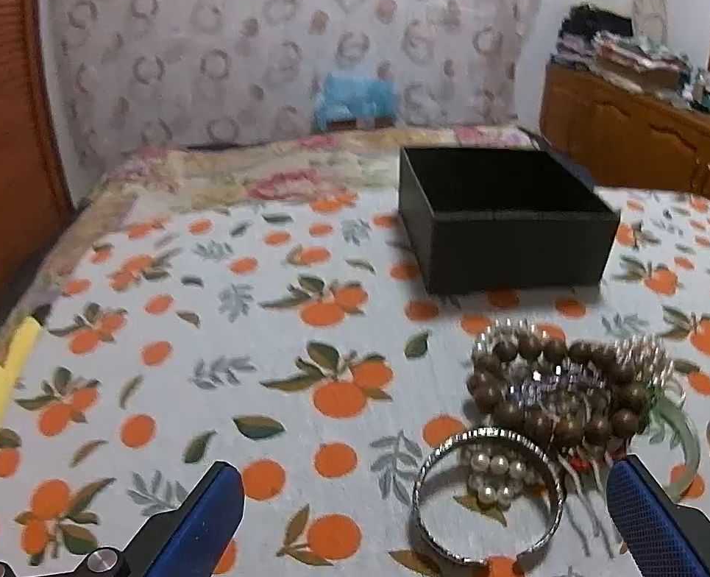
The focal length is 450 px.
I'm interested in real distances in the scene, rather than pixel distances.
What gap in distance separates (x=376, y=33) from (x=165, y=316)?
2035 mm

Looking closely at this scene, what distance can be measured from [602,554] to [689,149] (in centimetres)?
164.3

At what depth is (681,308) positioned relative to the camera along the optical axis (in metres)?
0.27

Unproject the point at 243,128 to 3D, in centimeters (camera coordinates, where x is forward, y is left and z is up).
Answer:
(204.4, 54.9, 76.9)

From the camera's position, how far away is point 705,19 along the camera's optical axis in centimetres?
130.5

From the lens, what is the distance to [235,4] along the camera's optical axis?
1.70 m

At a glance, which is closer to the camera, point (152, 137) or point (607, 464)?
point (607, 464)

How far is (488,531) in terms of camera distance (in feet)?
0.52

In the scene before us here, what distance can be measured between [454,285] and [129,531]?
0.23 meters

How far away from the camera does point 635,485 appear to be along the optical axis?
81mm

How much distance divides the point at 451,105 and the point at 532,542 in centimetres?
222.6

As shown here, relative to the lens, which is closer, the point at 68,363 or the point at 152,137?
the point at 68,363

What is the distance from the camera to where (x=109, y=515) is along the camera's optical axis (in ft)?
0.56

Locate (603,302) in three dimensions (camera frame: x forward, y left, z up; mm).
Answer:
(275, -168, -7)

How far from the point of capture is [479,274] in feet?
0.91

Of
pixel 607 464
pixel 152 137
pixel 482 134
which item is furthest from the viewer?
pixel 152 137

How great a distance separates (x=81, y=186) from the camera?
2013 mm

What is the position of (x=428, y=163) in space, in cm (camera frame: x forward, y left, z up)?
(35.7, -5.7, 10.2)

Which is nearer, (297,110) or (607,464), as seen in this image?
(607,464)

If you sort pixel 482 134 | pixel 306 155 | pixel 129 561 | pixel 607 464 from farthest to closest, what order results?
pixel 482 134 > pixel 306 155 > pixel 607 464 > pixel 129 561

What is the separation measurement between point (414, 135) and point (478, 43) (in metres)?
0.92

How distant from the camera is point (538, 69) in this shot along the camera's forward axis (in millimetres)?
2051

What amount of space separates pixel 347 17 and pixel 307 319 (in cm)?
202.1
